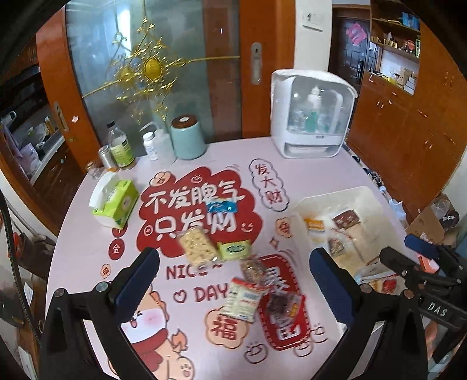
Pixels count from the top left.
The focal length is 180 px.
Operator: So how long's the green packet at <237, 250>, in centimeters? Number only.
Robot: 6.5
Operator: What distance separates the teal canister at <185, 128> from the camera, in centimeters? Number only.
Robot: 52.2
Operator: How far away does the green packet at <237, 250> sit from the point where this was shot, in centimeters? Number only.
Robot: 37.2
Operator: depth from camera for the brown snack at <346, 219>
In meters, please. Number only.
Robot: 0.402
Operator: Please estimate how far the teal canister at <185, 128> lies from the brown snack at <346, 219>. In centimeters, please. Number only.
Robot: 53.6
